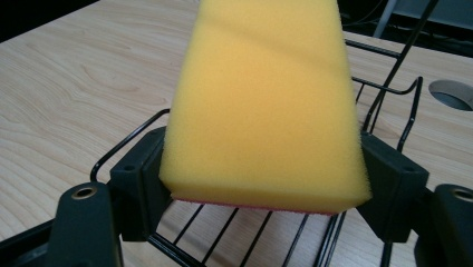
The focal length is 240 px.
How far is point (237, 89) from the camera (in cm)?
8.6
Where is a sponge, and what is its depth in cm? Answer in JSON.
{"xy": [263, 147], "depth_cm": 7.7}
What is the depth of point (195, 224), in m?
0.166
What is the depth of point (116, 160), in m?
0.203
